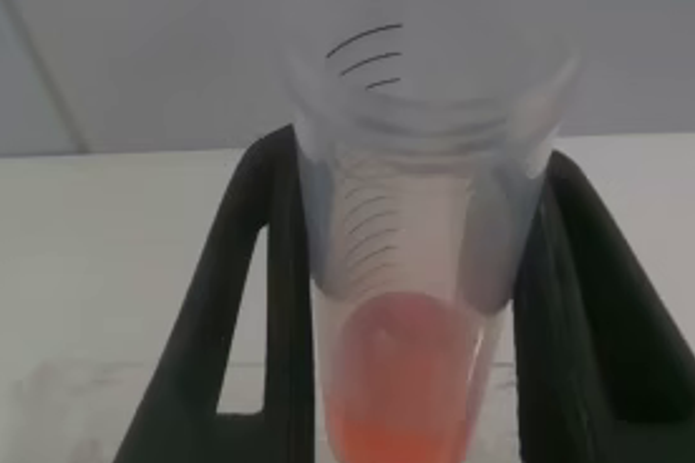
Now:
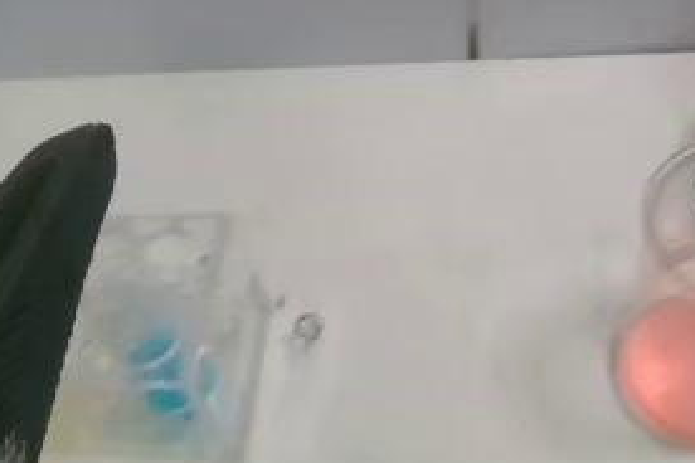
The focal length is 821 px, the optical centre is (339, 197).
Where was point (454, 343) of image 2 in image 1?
out of view
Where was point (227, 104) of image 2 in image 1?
hidden
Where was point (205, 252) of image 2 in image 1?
hidden
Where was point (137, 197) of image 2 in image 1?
hidden
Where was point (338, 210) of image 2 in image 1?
out of view
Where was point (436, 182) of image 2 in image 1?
out of view
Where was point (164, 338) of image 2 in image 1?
out of view
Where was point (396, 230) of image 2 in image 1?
out of view
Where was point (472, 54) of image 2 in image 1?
out of view
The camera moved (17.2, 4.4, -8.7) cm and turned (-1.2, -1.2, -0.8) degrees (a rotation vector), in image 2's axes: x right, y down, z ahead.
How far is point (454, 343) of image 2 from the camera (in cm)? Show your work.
In image 1: out of view, so can't triangulate
Depth by eye ≈ 37.8 cm
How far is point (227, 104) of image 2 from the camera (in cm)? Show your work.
In image 1: hidden, so can't triangulate
Depth by eye ≈ 50.2 cm
